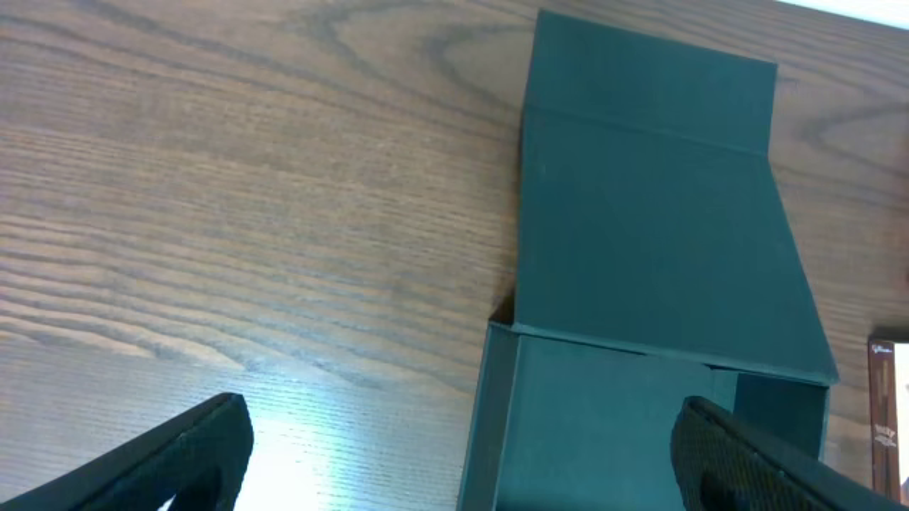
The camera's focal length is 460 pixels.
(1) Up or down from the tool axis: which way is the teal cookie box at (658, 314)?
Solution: It's down in the gripper's frame.
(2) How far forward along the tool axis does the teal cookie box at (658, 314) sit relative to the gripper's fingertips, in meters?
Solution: Roughly 0.157m.
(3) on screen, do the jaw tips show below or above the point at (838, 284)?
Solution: In the shot, the jaw tips are below the point at (838, 284).
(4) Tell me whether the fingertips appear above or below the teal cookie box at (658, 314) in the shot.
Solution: The fingertips appear below the teal cookie box at (658, 314) in the shot.
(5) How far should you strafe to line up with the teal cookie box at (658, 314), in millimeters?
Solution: About 118mm right, I think.
